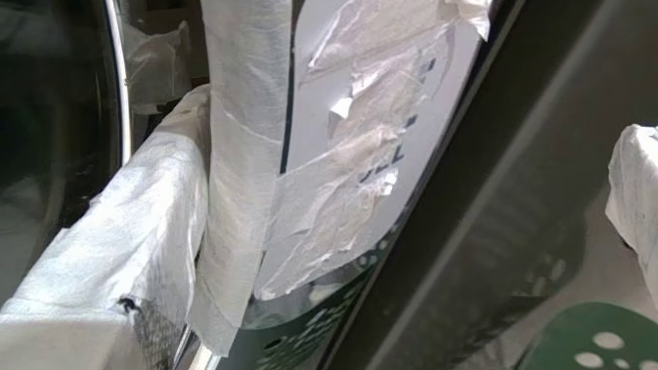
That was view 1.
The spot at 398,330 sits 35.4 cm from the camera.
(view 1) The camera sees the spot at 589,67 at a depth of 22.8 cm.
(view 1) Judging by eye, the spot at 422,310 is 33.9 cm from the camera.
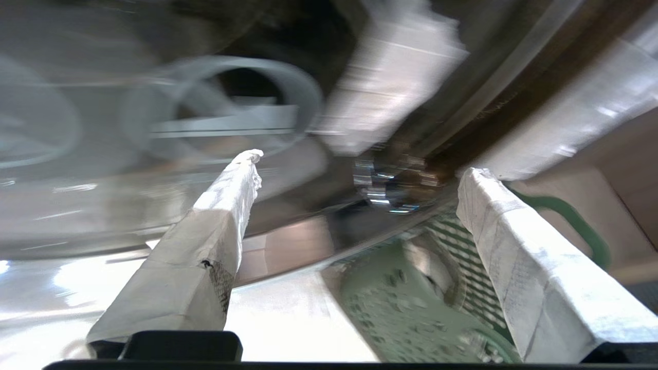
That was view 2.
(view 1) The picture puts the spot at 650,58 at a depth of 22.7 cm.
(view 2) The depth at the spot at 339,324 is 65.8 cm.
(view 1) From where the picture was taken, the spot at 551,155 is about 26.4 cm away.
